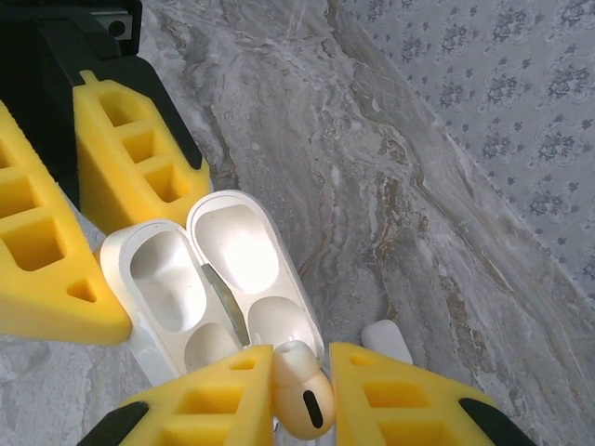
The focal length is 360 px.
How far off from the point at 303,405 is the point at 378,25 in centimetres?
75.9

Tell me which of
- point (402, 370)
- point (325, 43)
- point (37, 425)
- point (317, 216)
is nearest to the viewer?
point (402, 370)

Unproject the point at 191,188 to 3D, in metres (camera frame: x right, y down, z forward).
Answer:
(-0.032, -0.011, 0.108)

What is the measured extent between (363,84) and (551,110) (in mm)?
280

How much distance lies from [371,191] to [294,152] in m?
0.119

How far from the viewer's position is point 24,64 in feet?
0.331

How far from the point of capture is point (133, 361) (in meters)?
0.320

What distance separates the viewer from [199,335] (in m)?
0.095

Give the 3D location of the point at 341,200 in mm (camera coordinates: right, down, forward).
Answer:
(56, -30, 479)

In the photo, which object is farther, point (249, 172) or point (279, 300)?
point (249, 172)

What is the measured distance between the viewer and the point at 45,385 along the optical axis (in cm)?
29.4

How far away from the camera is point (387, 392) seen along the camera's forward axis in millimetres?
72

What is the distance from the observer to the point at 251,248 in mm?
95

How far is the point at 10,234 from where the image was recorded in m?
0.079

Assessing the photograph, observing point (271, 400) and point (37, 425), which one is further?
point (37, 425)

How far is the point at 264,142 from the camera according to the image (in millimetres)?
489

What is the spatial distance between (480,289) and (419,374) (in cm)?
45.8
